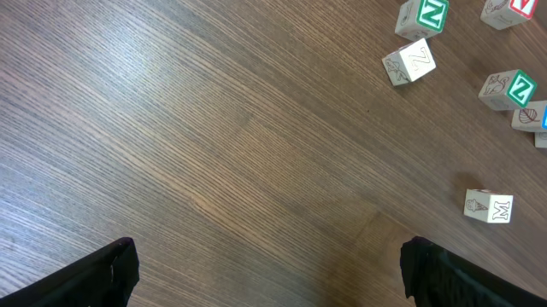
The side-to-side move that centers the gripper on the pale cube at (489,205) is 223 mm right.
Looking down the gripper's axis, the fingertips are behind the pale cube at (489,205) by 162 mm.
